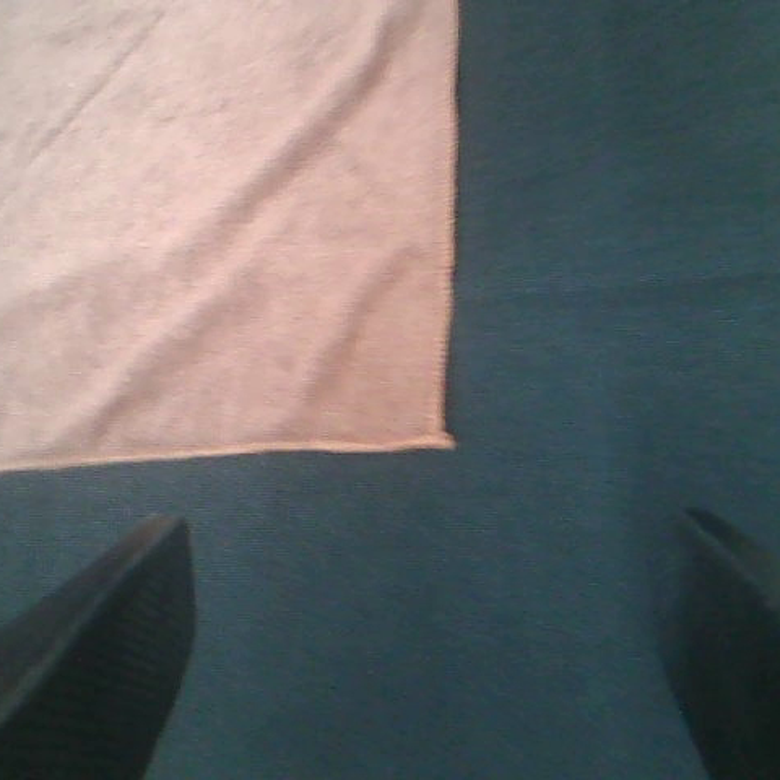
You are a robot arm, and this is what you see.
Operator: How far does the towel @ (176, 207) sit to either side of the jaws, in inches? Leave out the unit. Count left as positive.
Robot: 4.6
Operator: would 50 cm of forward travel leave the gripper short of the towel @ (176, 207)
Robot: No
